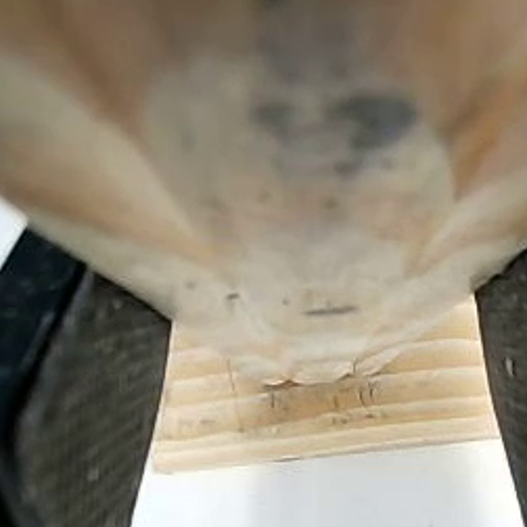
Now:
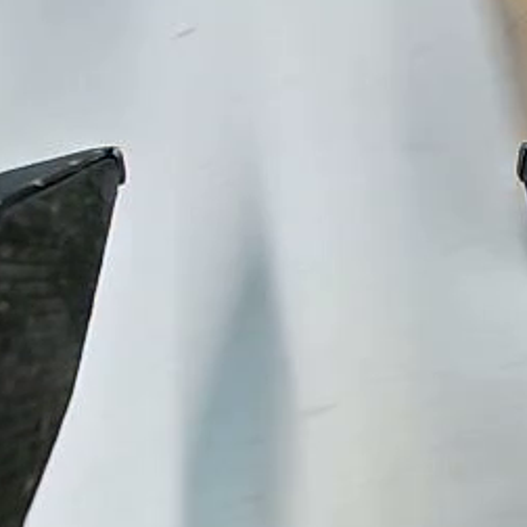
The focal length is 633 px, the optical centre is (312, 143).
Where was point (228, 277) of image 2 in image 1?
hidden
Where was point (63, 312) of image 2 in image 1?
on the gripper
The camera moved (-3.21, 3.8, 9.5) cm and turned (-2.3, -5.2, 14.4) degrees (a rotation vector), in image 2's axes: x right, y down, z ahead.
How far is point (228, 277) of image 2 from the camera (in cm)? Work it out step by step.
In image 1: hidden, so can't triangulate
Depth ≈ 14.5 cm
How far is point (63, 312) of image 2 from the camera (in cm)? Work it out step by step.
In image 1: it moves with the camera, so can't triangulate
Depth ≈ 8.0 cm
